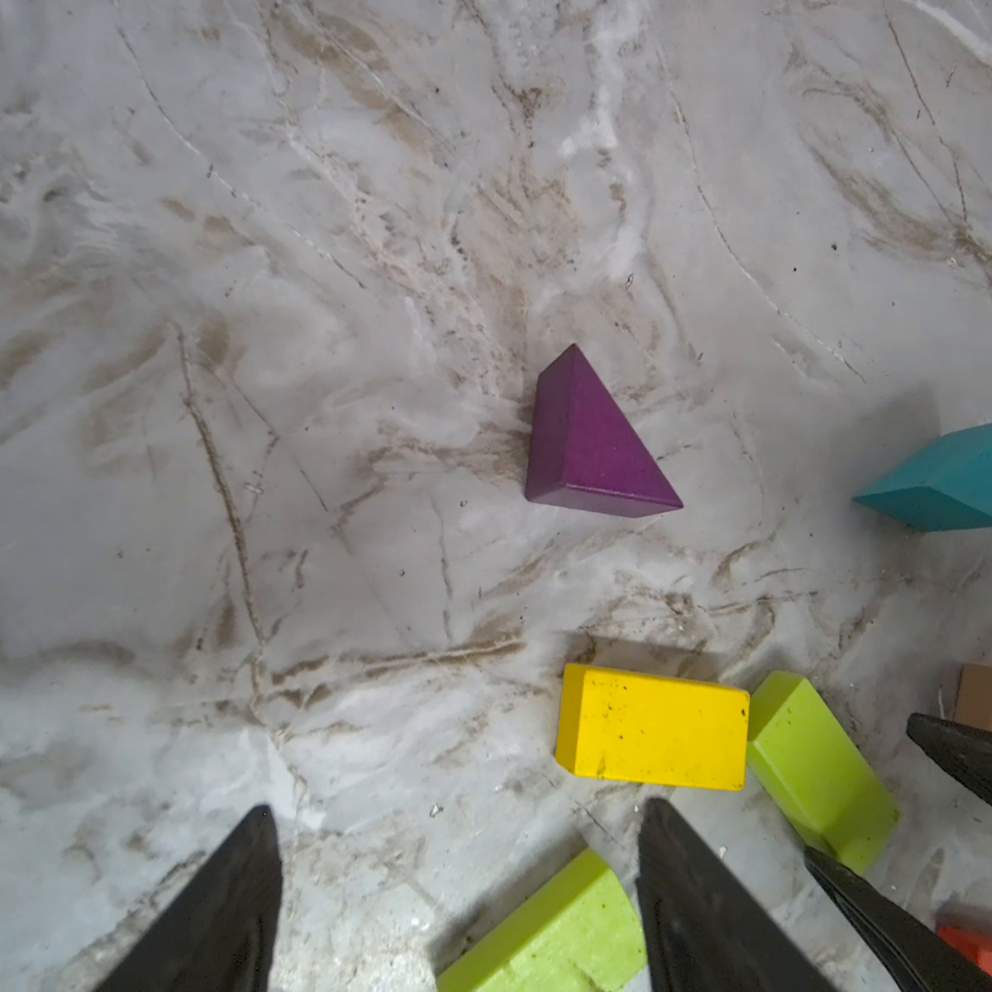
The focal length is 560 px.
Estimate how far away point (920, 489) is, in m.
0.198
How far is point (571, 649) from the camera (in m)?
0.186
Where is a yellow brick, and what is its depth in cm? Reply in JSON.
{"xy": [644, 728], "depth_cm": 17.3}
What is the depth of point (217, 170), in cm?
17.3
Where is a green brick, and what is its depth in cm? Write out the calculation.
Location: (809, 766)
Opposite edges: (776, 803), (855, 746)
Apparent size = sqrt((855 - 776)**2 + (803 - 746)**2) = 97 px
Actual size ~ 3.4 cm
Distance from the camera = focal length * actual size / apparent size = 560 * 3.4 / 97 = 19.6 cm
